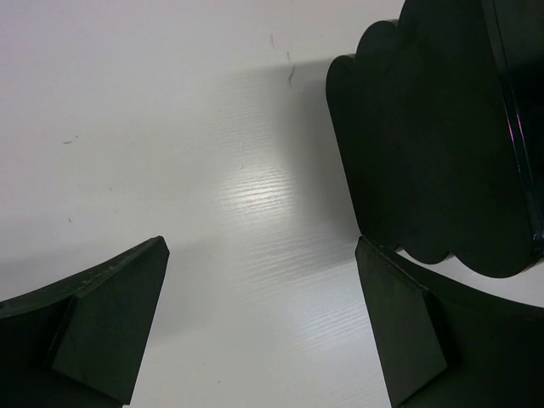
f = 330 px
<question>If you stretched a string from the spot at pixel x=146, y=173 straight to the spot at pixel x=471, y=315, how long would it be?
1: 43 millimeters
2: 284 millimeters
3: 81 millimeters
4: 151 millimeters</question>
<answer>2</answer>
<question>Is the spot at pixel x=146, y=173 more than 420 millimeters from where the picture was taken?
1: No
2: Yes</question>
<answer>1</answer>
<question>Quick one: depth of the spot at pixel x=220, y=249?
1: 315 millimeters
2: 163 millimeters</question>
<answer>1</answer>
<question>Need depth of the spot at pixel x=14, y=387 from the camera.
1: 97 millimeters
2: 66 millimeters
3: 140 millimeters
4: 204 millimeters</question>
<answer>2</answer>
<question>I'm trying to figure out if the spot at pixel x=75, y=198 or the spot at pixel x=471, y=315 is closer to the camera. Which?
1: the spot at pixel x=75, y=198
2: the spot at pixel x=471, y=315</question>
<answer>2</answer>
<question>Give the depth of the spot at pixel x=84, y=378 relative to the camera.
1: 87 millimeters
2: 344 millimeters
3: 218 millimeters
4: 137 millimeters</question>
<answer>1</answer>
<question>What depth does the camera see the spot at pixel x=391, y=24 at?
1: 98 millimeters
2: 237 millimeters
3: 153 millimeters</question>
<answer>2</answer>
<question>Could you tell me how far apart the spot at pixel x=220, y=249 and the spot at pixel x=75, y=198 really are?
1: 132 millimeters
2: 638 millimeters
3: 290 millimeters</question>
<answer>1</answer>
